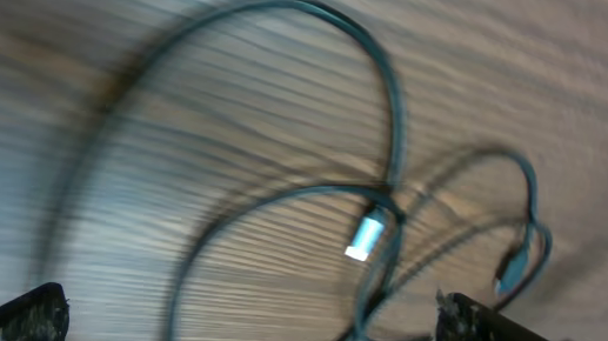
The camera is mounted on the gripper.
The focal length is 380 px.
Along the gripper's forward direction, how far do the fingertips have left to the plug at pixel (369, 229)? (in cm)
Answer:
9.1 centimetres
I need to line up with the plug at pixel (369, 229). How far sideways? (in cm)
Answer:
right: 5.8 centimetres
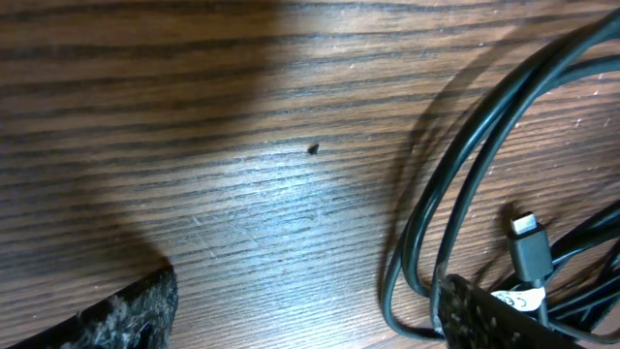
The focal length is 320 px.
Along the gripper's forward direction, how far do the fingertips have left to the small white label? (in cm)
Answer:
2.7 centimetres
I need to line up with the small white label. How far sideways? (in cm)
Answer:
right: 9.4 centimetres
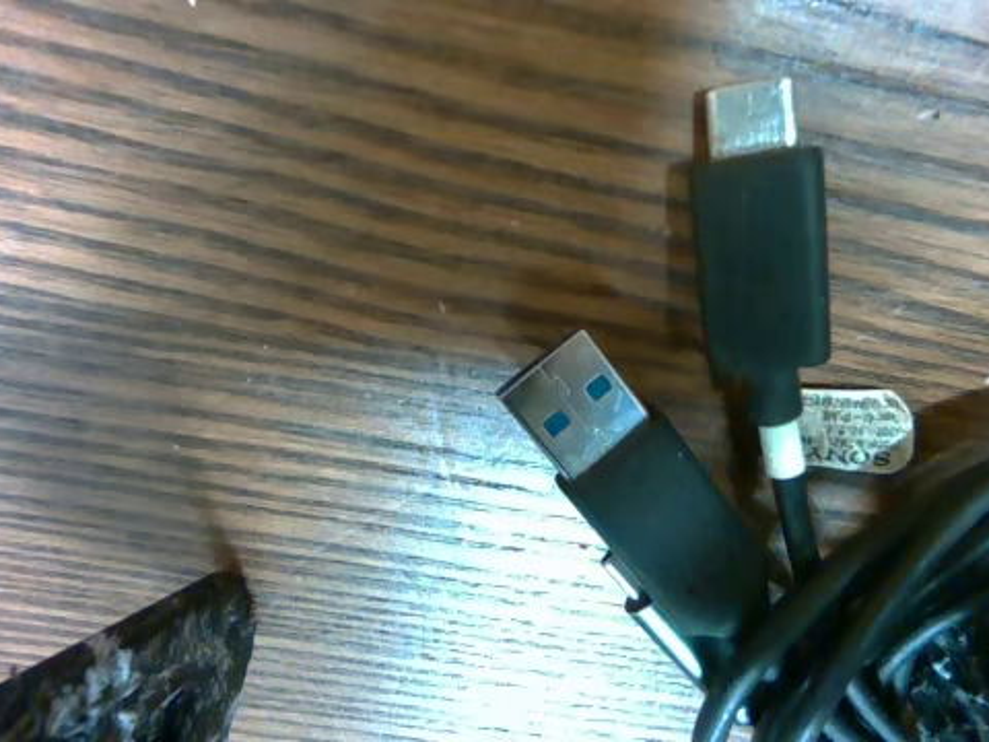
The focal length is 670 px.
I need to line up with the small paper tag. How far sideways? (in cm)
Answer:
right: 3.5 centimetres
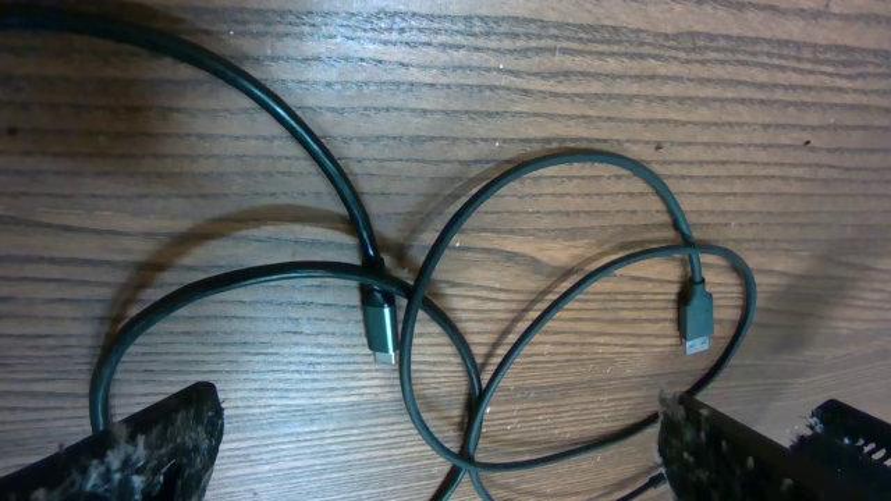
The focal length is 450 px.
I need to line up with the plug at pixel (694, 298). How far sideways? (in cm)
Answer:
right: 11.4 centimetres
